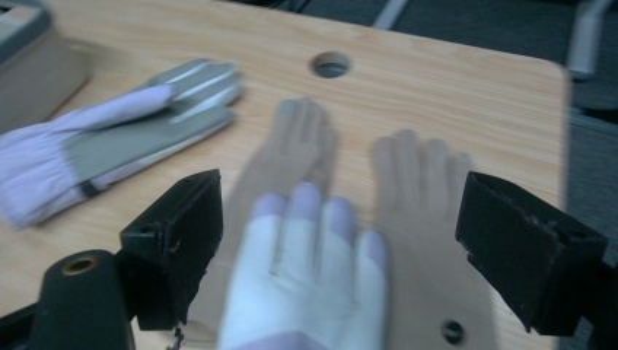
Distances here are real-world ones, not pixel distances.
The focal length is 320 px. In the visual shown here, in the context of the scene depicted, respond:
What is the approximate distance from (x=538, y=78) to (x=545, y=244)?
1.207 ft

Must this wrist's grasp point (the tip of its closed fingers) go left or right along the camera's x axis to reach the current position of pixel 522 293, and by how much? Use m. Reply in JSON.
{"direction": "right", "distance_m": 0.040}

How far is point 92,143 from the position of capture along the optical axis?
1.005ft

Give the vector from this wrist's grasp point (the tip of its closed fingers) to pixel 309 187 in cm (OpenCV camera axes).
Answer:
(-0.8, 0.4, 14.9)

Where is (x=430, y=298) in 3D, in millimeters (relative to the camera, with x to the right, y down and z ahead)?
(87, 88, 224)

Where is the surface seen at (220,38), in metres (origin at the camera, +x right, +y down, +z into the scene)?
(-0.120, -0.186, 0.431)

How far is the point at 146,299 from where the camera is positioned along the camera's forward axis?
6.6 centimetres

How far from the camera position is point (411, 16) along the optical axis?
1410 mm

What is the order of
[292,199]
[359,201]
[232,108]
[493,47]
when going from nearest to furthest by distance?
[292,199] < [359,201] < [232,108] < [493,47]

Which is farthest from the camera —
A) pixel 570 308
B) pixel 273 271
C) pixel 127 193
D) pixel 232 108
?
pixel 232 108

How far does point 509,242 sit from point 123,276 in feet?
0.280

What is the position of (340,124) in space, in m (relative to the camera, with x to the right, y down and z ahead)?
(0.033, -0.052, 0.332)

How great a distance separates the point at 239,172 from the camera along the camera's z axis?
0.309 m

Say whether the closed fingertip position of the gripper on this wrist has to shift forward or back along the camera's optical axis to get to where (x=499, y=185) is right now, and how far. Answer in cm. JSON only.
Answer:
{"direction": "back", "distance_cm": 3.1}

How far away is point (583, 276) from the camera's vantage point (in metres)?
0.063

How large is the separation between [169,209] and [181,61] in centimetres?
39.7

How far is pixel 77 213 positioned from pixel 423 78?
1.262 feet

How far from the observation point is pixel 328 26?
0.425 meters

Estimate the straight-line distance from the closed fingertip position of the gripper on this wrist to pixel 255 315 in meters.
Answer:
0.125

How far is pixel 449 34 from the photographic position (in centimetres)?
132.7

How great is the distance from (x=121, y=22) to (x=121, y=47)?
0.210 feet

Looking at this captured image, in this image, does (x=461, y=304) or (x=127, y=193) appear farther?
(x=127, y=193)

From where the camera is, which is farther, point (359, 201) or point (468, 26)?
point (468, 26)

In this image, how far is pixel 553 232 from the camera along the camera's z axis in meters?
0.064

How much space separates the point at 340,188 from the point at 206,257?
21.6 cm

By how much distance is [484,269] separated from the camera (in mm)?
83

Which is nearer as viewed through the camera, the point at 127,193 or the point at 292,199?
the point at 292,199
